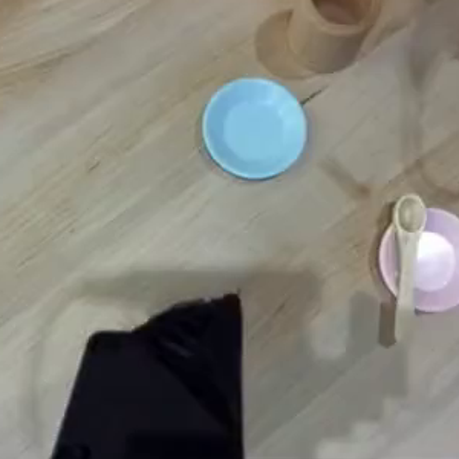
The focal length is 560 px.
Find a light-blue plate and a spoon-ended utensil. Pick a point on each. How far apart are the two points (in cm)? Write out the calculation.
Light-blue plate: at (254, 126), depth: about 43.0 cm
Spoon-ended utensil: at (404, 263), depth: about 42.1 cm
Difference across the image: about 15.5 cm
Depth difference = 43.0 - 42.1 = 0.9 cm
Distance = sqrt(difference across the image^2 + depth difference^2) = sqrt(15.5^2 + 0.9^2) = 15.5 cm
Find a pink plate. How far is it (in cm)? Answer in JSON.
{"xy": [441, 263], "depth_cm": 42.8}
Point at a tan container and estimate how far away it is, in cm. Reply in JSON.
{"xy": [329, 23], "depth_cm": 38.7}
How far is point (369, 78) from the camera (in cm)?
44.8
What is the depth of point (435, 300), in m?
0.421
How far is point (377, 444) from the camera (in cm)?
41.2
